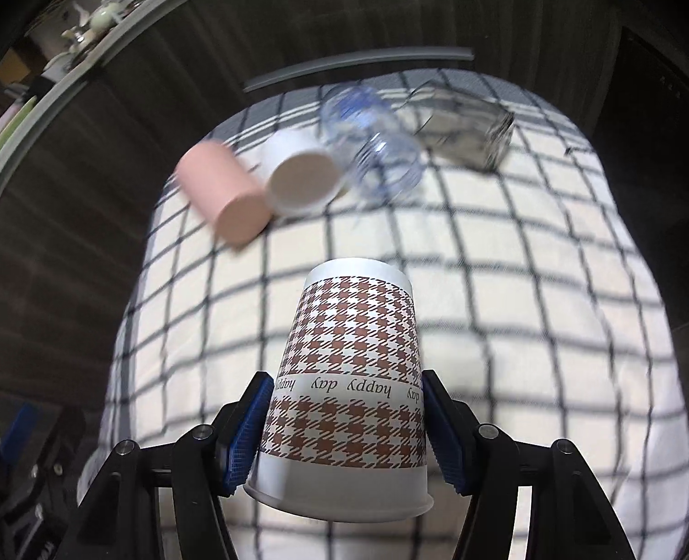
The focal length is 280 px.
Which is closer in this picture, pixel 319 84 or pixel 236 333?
pixel 236 333

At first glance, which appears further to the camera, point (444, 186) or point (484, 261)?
point (444, 186)

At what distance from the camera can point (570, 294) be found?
16.6 centimetres

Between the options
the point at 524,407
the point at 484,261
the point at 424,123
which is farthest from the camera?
the point at 424,123

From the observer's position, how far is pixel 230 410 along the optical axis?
8.0cm

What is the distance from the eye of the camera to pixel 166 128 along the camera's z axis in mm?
674

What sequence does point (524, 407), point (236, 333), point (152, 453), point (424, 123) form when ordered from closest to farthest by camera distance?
point (152, 453), point (524, 407), point (236, 333), point (424, 123)

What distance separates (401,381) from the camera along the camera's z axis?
0.09 m

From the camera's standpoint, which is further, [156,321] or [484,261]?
[156,321]

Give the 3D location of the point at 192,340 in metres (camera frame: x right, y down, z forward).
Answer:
(-0.139, 0.053, 0.226)

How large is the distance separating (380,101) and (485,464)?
0.838 feet

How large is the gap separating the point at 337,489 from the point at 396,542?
14.0cm

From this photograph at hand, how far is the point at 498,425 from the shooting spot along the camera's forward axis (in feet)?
0.48

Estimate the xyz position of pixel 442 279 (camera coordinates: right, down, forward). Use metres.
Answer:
(0.072, -0.001, 0.198)

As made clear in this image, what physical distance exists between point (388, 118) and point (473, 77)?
254mm

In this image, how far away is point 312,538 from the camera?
0.14 m

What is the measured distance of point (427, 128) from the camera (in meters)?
0.25

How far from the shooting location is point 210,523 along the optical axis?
37 mm

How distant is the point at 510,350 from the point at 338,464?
0.502 feet

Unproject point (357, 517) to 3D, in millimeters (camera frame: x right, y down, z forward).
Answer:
(4, 62, 55)

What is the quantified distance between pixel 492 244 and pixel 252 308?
0.20 m

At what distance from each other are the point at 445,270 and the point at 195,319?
8.67 inches

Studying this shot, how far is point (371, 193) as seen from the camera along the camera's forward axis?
231mm
